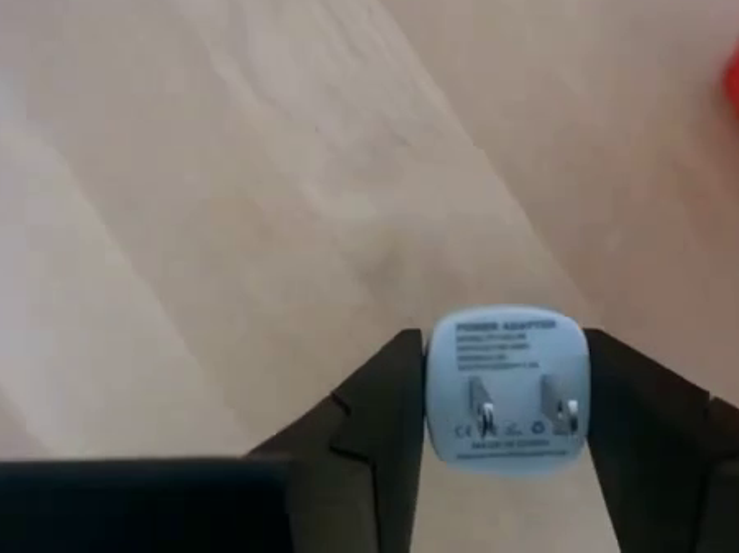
Q: What's the grasp width for the small pale power adapter at <506, 379>? I need it in mm. Answer in a sentence.
A: The small pale power adapter at <506, 379> measures 28 millimetres across.
Q: what is distance of the small pale power adapter at <506, 379> to the camera
I need it in mm. Answer in a sentence.
A: From the viewpoint of this photo, the small pale power adapter at <506, 379> is 87 millimetres away.
